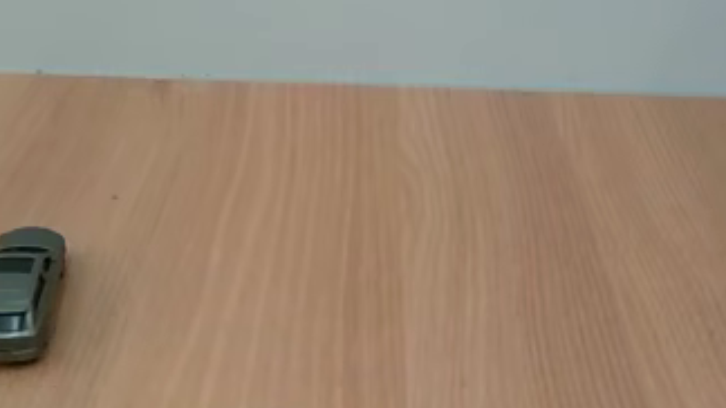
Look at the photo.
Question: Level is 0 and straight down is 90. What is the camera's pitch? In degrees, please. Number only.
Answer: 34

